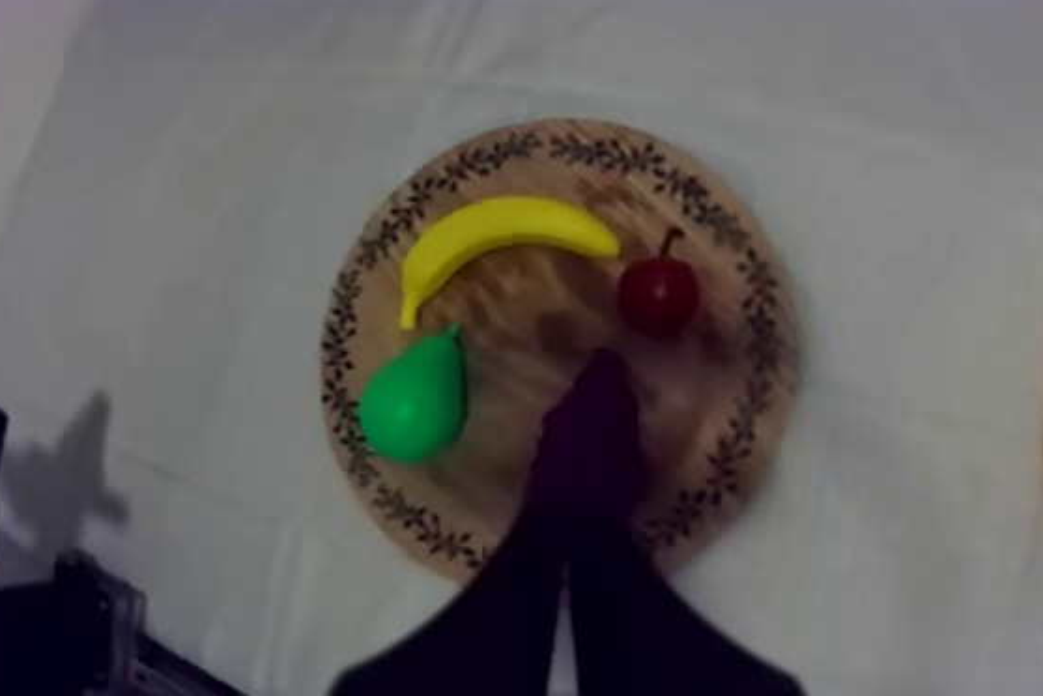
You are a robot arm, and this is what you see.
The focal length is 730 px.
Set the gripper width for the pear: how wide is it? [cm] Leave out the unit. 7.1
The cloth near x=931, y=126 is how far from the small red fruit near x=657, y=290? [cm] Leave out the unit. 22.7
